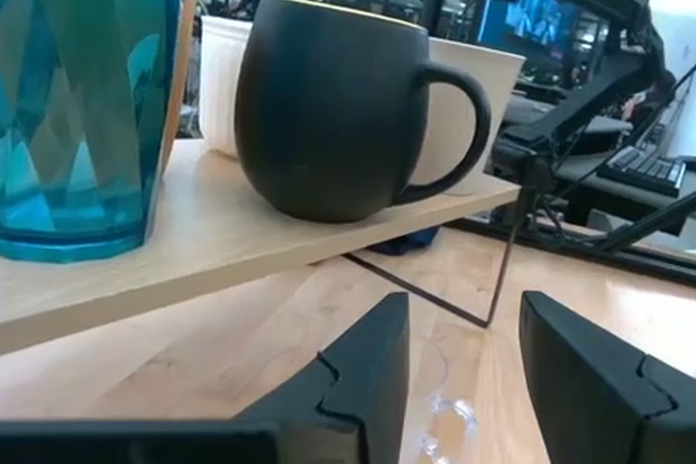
Suppose the robot wants the teal tumbler to leave its view as fast as possible. Should it rotate the camera right or left?
A: left
B: right
B

Scanning sideways across the image, starting from which edge, left or right, would the teal tumbler turn up later?
A: right
B: left
A

If the teal tumbler and the handle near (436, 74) swapped places, would the teal tumbler end up farther from the camera than it is now?
A: no
B: yes
B

To nudge the black mug with the gripper, which way should the gripper head, left or right, from the camera's view?
A: left
B: right
A

If the black mug were slid left in the camera's view with the gripper held still, would the two get closer?
A: no
B: yes
A

